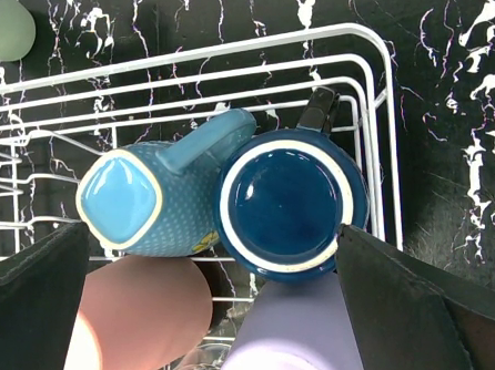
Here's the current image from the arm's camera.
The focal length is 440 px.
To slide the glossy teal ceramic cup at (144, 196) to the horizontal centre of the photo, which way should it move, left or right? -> Right
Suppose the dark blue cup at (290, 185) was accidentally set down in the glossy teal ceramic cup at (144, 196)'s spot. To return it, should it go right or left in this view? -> Right
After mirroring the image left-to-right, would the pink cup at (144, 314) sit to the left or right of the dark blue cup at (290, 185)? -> Right
